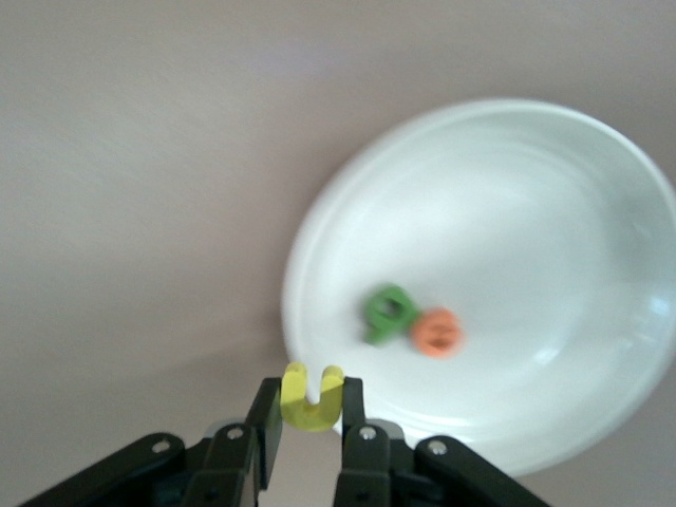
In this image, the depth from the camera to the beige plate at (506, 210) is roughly 8.2 inches.
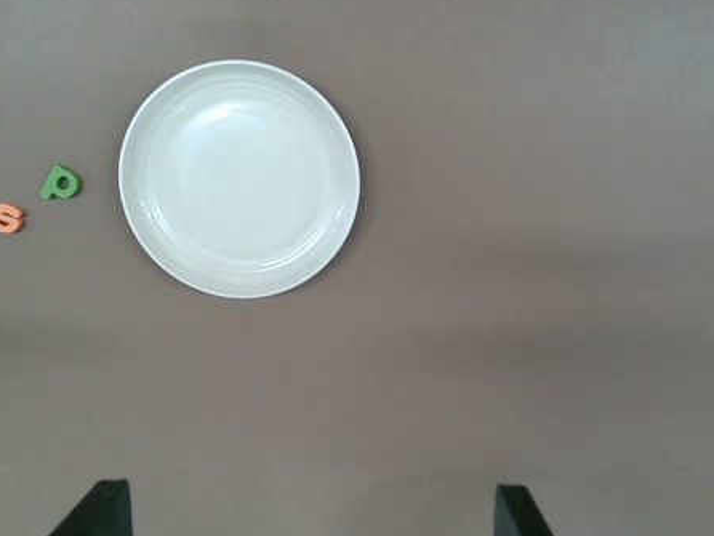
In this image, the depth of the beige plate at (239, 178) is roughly 21.1 inches.
